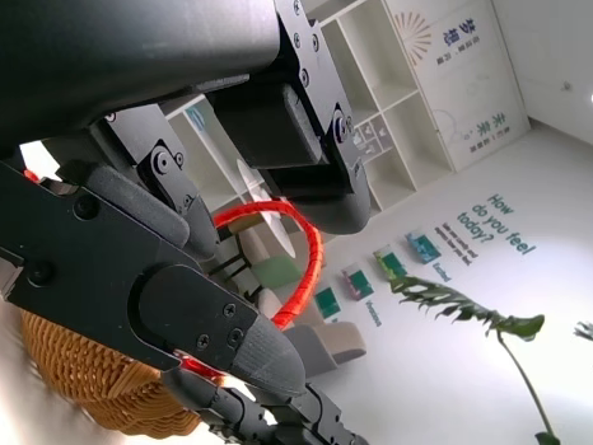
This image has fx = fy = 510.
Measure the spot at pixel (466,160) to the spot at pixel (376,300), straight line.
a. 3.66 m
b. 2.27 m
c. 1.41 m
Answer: c
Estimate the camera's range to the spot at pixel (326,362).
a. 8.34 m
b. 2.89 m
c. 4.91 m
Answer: b
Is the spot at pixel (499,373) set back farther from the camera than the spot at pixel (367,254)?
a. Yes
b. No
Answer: b
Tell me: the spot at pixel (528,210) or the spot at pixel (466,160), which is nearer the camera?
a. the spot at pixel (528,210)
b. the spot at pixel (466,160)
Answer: a
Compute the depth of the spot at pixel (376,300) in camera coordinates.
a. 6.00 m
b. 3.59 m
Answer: b
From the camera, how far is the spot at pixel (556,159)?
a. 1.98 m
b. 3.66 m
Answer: b
